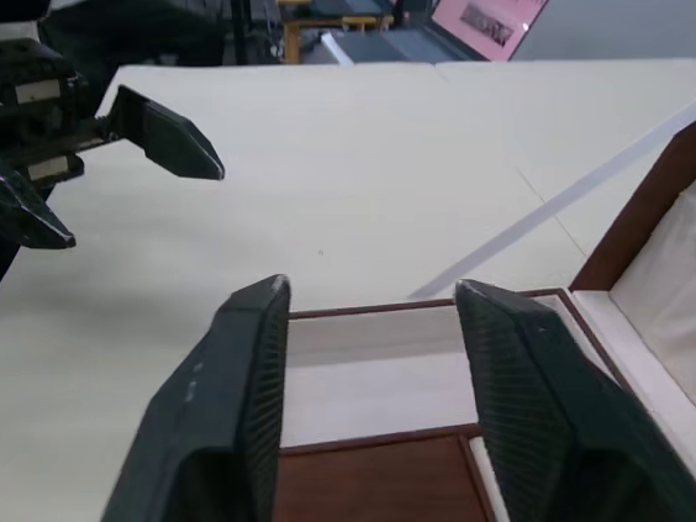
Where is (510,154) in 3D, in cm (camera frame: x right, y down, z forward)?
(15.2, -9.9, 45.3)

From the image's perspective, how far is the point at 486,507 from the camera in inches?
6.07

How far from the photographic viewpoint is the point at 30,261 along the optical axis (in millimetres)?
313

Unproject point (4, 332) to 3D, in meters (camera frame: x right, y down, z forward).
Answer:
(-0.197, 0.041, 0.269)

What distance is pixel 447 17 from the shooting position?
1.135 m

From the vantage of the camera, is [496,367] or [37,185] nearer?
[496,367]

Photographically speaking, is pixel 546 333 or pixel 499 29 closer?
pixel 546 333

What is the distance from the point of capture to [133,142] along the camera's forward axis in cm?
23.9

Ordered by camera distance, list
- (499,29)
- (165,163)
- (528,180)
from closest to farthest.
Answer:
(165,163) < (528,180) < (499,29)

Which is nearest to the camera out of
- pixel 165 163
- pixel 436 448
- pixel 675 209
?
pixel 436 448

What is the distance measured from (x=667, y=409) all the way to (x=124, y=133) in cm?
27.4

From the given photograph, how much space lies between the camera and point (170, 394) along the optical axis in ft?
0.209

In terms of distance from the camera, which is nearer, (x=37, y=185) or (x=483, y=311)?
(x=483, y=311)

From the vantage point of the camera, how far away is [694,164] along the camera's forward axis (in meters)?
0.199

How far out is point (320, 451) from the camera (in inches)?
6.55

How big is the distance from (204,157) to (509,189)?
0.274 metres

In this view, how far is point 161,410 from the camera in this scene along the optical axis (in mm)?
62

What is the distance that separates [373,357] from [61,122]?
0.187 metres

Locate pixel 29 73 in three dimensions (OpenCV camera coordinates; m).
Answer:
(-0.136, -0.080, 0.198)

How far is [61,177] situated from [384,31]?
42.03 inches

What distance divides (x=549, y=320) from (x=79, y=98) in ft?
0.769

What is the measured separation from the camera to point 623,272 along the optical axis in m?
0.232

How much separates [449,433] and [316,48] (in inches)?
43.95
